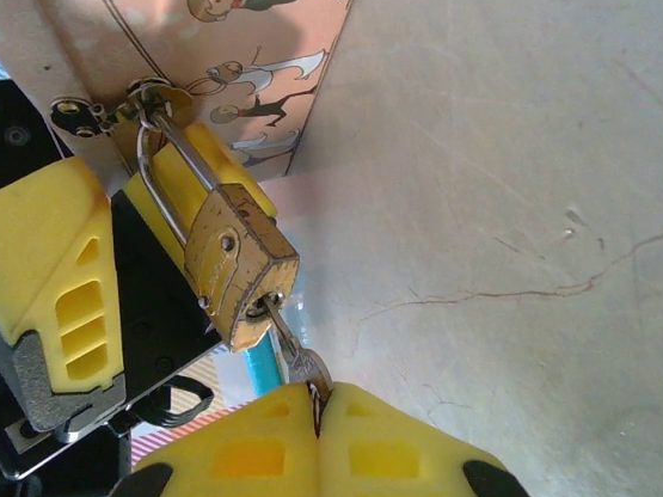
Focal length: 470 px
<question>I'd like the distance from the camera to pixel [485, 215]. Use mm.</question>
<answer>Around 92 mm.</answer>
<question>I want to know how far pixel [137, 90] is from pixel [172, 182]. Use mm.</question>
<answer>About 26 mm, straight-line.</answer>
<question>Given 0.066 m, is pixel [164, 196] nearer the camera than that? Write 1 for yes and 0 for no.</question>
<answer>0</answer>
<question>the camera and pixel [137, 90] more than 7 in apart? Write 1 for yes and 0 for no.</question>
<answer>0</answer>
